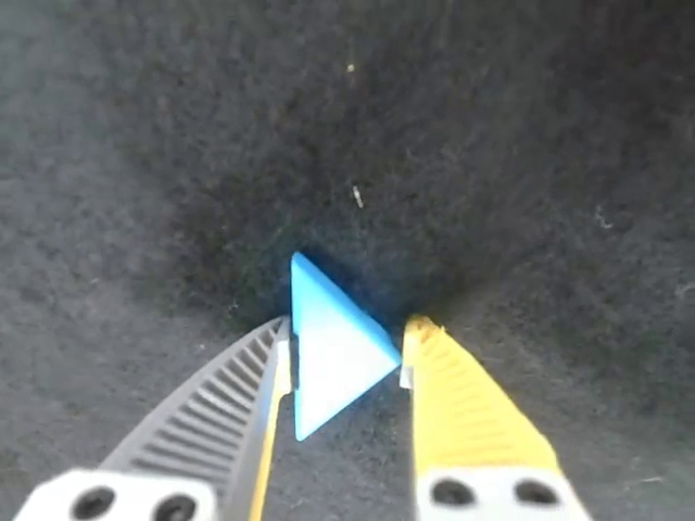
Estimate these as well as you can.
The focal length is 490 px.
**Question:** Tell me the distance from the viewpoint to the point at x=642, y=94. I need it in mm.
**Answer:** That's 107 millimetres.

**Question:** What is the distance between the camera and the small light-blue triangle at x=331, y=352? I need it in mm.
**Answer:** Close to 128 millimetres.

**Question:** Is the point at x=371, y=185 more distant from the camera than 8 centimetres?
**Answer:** Yes

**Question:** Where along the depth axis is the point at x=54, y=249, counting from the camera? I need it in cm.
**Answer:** About 12.6 centimetres from the camera.

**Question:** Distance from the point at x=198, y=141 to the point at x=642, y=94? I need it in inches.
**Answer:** About 3.9 inches, straight-line.

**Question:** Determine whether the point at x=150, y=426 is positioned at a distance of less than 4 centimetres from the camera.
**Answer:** No

